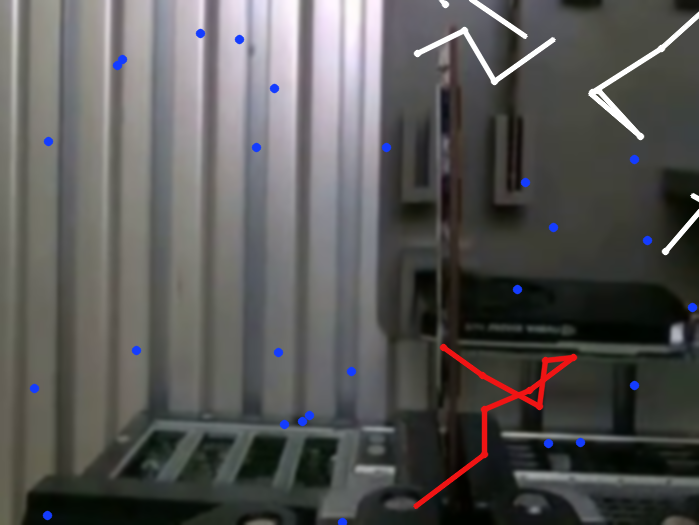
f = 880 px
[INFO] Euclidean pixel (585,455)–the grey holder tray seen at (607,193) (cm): 10.4
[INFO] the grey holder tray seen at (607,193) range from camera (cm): 35.3
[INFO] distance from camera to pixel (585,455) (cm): 34.2
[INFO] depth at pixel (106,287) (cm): 37.2
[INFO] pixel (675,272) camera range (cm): 35.6
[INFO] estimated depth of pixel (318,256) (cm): 36.6
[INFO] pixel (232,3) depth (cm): 35.4
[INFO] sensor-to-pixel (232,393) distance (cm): 37.6
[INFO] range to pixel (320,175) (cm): 36.2
